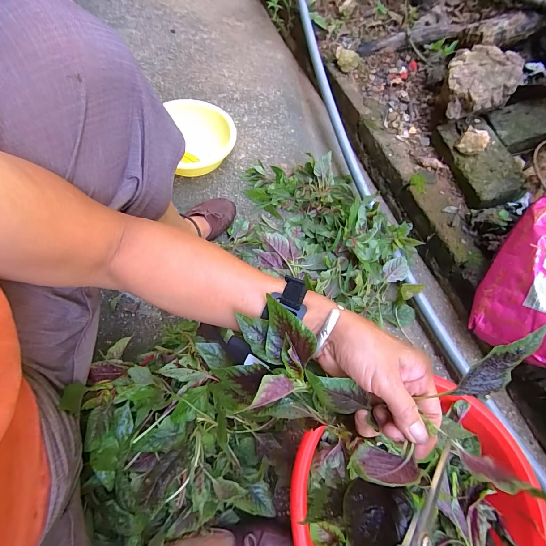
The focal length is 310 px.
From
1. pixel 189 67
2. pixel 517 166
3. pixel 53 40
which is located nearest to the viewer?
pixel 53 40

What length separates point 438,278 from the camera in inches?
28.02

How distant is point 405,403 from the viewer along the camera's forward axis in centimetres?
25.1

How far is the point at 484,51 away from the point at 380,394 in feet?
2.861

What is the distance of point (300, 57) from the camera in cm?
103.4

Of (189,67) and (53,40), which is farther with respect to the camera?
(189,67)

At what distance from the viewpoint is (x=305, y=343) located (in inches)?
10.26

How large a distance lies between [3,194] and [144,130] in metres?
0.170

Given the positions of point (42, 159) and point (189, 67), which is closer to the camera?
point (42, 159)

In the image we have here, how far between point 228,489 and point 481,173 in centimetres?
79.1

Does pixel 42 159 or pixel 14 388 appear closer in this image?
pixel 14 388

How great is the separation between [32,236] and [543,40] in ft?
3.790

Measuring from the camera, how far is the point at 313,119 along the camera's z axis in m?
0.943

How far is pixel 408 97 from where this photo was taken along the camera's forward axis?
0.838 metres

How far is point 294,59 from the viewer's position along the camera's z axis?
3.441 feet

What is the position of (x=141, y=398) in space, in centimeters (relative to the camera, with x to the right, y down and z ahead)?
(-19.2, 18.3, 44.9)

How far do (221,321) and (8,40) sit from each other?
0.260 m

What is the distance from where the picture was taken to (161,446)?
419mm

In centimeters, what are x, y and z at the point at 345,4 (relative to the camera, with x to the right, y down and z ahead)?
(22.8, -84.2, 99.6)

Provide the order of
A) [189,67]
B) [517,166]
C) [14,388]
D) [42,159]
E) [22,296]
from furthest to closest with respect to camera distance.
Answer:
[189,67], [517,166], [22,296], [42,159], [14,388]

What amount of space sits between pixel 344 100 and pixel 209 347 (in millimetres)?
808

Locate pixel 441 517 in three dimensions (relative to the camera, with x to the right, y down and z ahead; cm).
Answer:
(25.0, 36.1, 45.4)

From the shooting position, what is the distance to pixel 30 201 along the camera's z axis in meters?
0.207
